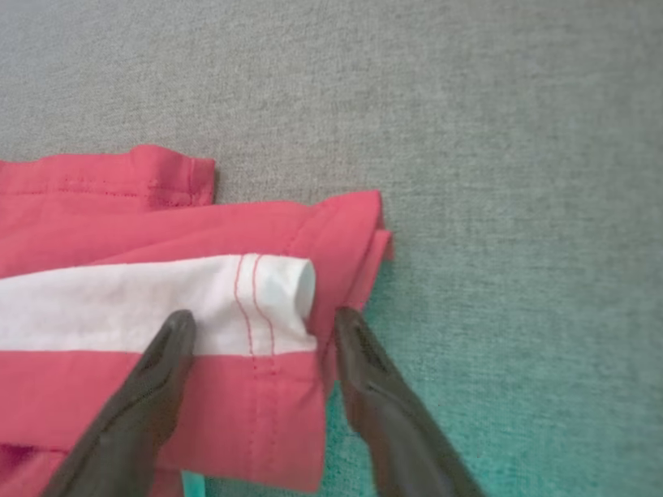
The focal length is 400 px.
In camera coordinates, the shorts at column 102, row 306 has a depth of 9.7 centimeters.
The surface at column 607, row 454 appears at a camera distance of 9.9 centimeters.
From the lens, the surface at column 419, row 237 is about 12.4 centimeters away.
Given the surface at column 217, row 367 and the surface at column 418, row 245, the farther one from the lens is the surface at column 418, row 245.
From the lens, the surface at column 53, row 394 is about 8.5 centimeters away.
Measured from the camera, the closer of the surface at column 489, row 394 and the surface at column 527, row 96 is the surface at column 489, row 394.
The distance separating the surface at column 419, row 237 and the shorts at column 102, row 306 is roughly 9.1 centimeters.
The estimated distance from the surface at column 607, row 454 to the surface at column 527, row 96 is 9.8 centimeters.
